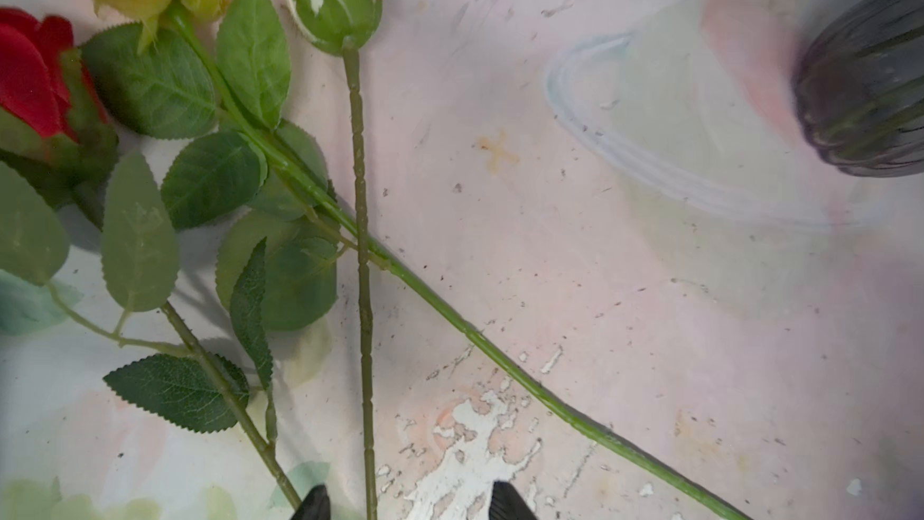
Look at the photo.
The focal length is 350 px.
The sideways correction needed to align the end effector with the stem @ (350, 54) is 2.9 cm left.
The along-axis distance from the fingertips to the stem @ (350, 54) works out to 13.7 cm.
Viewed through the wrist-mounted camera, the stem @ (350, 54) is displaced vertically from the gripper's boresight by 10.4 cm up.
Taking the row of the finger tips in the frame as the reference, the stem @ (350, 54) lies above it.
